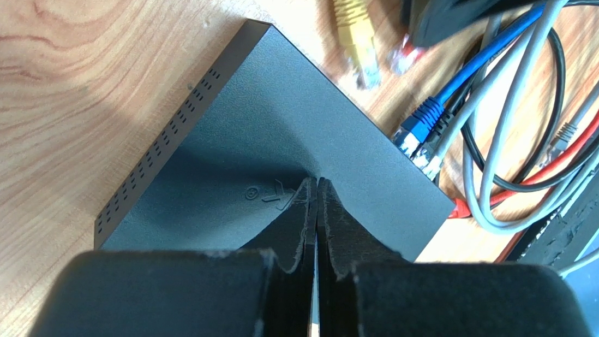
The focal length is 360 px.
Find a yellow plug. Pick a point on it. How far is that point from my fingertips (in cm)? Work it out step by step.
Where the fingertips would meet: pixel (316, 189), depth ≈ 14.9 cm
Yellow plug: pixel (357, 38), depth ≈ 15.5 cm
Ahead = object depth - fingertip depth = 15.5 - 14.9 = 0.6 cm
Right of the fingertips ≈ 1.8 cm
Down from the fingertips ≈ -6.5 cm
Distance = √(ahead² + right² + down²) = √(0.6² + 1.8² + (-6.5)²) = 6.8 cm
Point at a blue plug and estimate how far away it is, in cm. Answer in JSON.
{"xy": [418, 120], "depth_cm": 18.6}
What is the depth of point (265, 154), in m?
0.136
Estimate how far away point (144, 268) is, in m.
0.032
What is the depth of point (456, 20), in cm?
14.4
